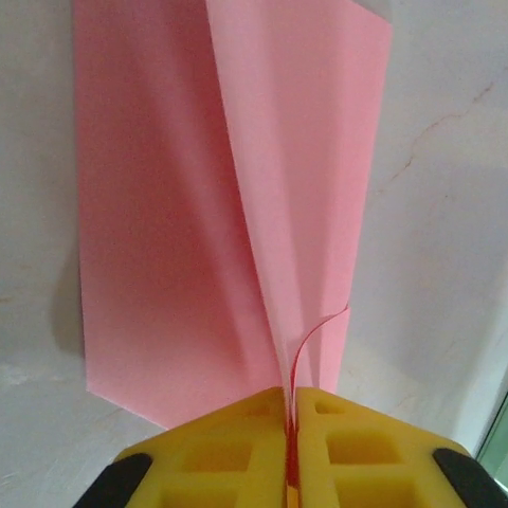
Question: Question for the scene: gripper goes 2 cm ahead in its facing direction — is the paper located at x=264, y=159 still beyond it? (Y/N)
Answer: Y

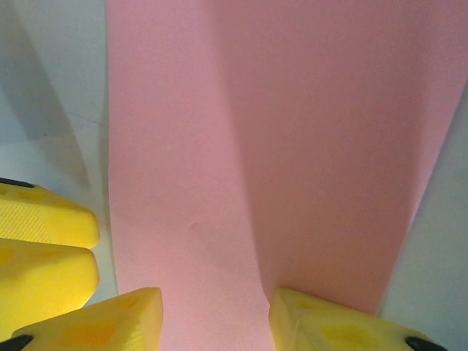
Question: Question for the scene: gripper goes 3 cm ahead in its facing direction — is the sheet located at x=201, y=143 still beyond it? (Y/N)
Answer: N

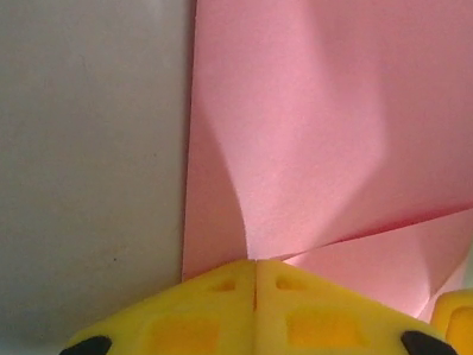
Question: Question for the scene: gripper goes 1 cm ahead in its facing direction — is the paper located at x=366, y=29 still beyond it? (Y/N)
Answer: Y

